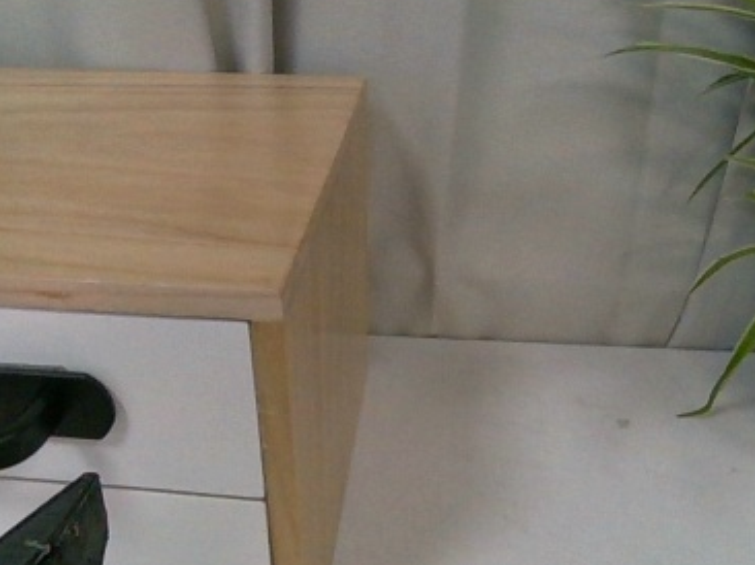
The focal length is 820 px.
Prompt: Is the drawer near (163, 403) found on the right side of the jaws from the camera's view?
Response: no

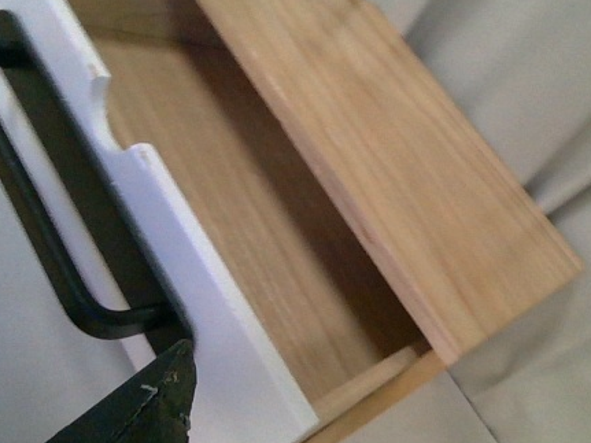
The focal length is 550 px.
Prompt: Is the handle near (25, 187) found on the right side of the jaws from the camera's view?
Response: no

